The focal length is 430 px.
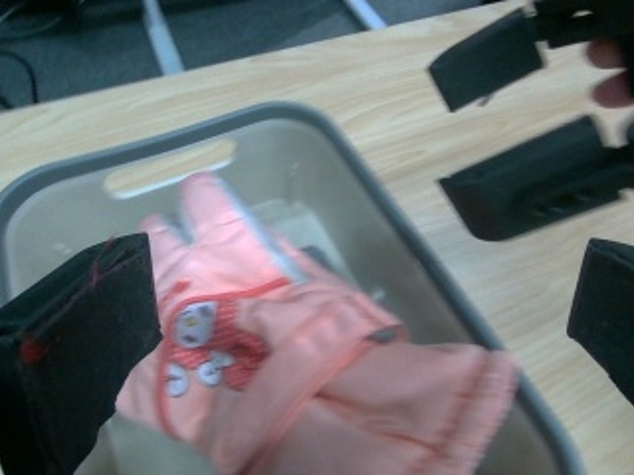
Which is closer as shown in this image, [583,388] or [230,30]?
[583,388]

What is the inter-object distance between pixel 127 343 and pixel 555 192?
0.329ft

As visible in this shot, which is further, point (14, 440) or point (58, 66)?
point (58, 66)

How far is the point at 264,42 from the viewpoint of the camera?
1496 millimetres

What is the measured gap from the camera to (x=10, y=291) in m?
0.21

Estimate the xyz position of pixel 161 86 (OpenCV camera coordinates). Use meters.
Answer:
(-0.152, -0.148, 0.422)

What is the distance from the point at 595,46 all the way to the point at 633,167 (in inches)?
3.22

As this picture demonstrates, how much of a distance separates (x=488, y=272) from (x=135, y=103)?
345mm

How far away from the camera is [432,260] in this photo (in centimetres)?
21.5

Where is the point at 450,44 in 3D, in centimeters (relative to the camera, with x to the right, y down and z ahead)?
(15.2, -21.9, 48.4)

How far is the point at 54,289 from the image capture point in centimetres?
6.6

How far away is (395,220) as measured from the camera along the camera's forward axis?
22.9 cm

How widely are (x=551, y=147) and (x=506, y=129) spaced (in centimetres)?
33.9

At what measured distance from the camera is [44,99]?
4.255 feet

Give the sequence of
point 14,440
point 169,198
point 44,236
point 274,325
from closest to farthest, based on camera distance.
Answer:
point 14,440, point 274,325, point 44,236, point 169,198

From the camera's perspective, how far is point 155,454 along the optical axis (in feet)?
0.77

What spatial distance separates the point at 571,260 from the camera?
1.061 feet

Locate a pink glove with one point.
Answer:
[300,365]
